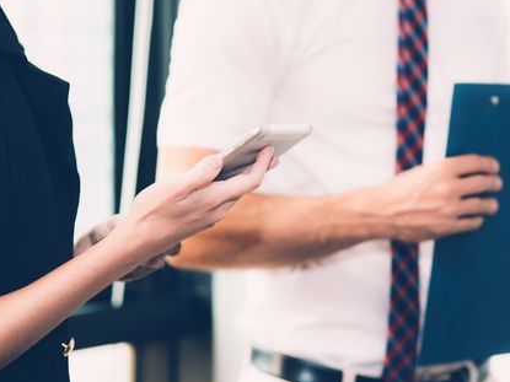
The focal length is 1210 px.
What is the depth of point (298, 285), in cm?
150.6
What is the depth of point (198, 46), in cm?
143.9
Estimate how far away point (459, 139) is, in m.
1.384
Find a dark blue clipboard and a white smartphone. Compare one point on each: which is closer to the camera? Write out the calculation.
Dark blue clipboard: pixel (508, 243), depth ≈ 145.5 cm
White smartphone: pixel (259, 143), depth ≈ 116.6 cm
Depths: 116.6 < 145.5
Closer to the camera: white smartphone
